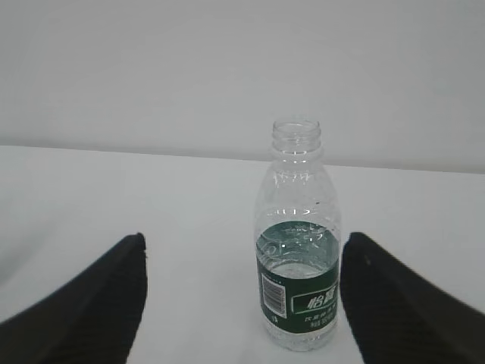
**Question:** How far is the bottle @ (298, 243) from the end of the gripper fingers?
Options: 0.13 m | 1.14 m | 0.55 m | 0.27 m
**Answer:** 0.13 m

